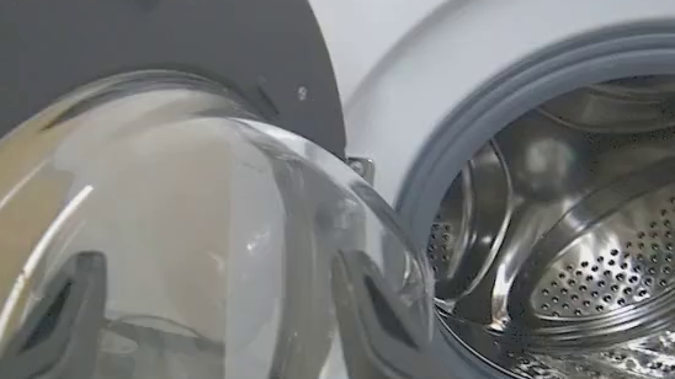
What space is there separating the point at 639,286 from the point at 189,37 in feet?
2.333

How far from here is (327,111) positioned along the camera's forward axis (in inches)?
14.26

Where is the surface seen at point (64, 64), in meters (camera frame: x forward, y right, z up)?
(0.168, -0.080, 0.037)

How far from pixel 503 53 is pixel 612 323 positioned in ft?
1.602

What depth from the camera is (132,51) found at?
0.193m

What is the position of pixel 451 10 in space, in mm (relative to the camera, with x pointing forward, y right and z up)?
(433, 74, 120)

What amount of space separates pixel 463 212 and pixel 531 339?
0.194m

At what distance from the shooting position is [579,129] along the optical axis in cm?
80.0

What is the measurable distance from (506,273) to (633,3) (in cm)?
51.1

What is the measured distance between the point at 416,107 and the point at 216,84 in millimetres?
239

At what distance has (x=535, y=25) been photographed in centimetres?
43.3

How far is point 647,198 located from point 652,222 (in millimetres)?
28

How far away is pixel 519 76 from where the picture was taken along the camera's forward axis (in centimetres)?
44.2

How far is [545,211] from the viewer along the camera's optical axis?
839 millimetres

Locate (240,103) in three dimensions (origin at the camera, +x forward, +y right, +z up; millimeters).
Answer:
(259, -42, 37)

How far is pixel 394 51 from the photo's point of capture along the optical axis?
440mm

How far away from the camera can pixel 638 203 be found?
77.2 cm

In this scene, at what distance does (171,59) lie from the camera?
21.3 cm
